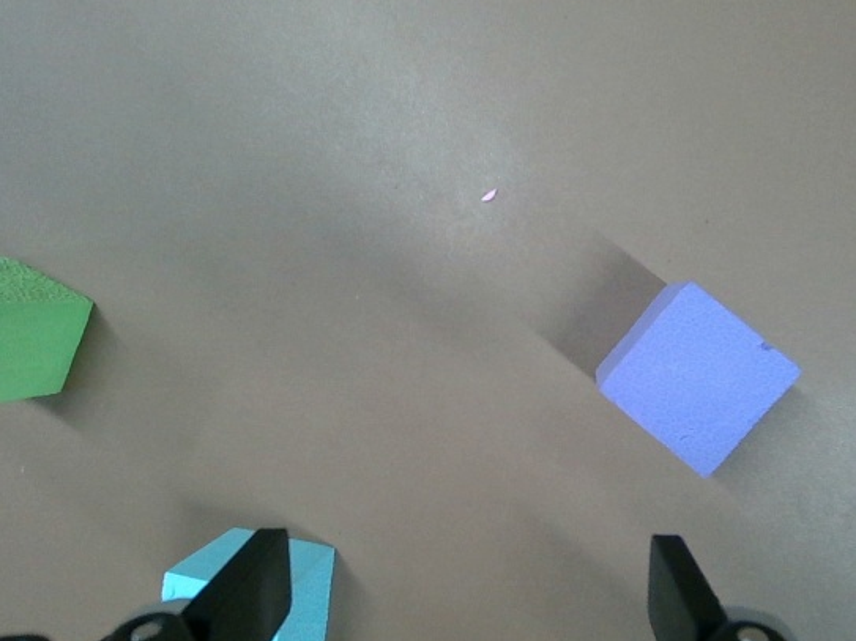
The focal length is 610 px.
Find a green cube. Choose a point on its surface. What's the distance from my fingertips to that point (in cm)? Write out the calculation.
Where the fingertips would meet: pixel (471, 565), depth ~ 16.4 cm
Green cube: pixel (37, 329), depth ~ 32.6 cm
Ahead = object depth - fingertip depth = 32.6 - 16.4 = 16.2 cm
Right of the fingertips ~ -24.4 cm
Down from the fingertips ~ -6.5 cm
Total distance = sqrt(ahead**2 + right**2 + down**2) = sqrt(16.2**2 + (-24.4)**2 + (-6.5)**2) = 30.0 cm
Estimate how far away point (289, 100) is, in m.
0.334
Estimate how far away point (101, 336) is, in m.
0.356
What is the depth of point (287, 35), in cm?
33.3
